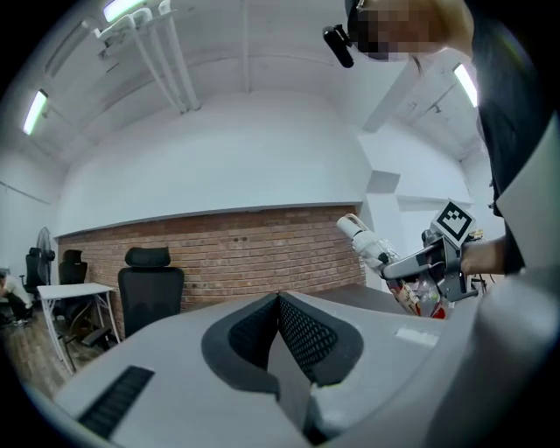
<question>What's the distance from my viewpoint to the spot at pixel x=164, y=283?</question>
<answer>Depth: 737 millimetres.</answer>
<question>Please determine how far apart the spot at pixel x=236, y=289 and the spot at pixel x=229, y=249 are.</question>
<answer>They're about 329 millimetres apart.</answer>
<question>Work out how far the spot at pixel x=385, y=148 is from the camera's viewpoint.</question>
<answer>About 1015 millimetres.</answer>
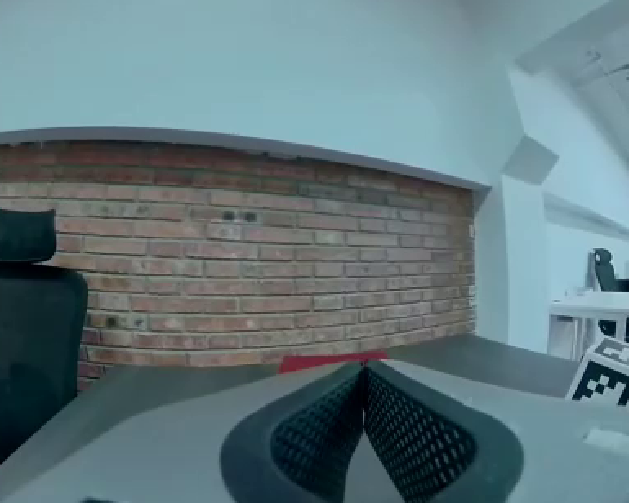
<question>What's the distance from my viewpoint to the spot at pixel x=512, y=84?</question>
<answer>Depth: 807 millimetres.</answer>
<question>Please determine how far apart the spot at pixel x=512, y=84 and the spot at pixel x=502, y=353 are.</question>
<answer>They're about 1239 millimetres apart.</answer>
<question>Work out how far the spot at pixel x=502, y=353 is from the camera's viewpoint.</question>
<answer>About 624 millimetres.</answer>
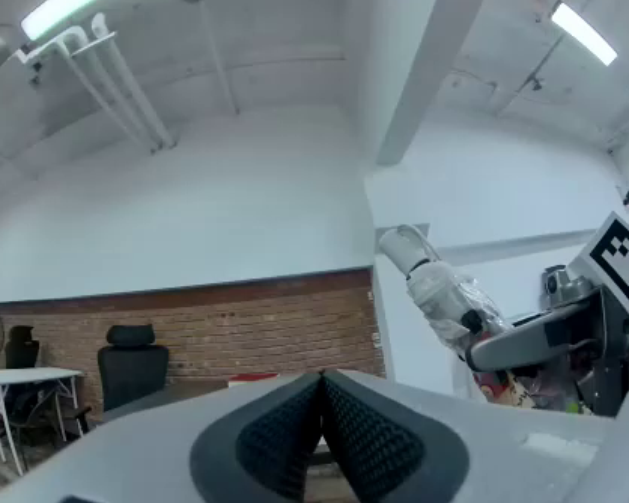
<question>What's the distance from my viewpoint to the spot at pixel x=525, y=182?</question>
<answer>Depth: 1840 millimetres.</answer>
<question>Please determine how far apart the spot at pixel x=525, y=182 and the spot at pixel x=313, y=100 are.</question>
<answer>They're about 2423 millimetres apart.</answer>
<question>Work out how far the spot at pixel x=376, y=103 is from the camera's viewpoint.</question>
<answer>About 1409 millimetres.</answer>
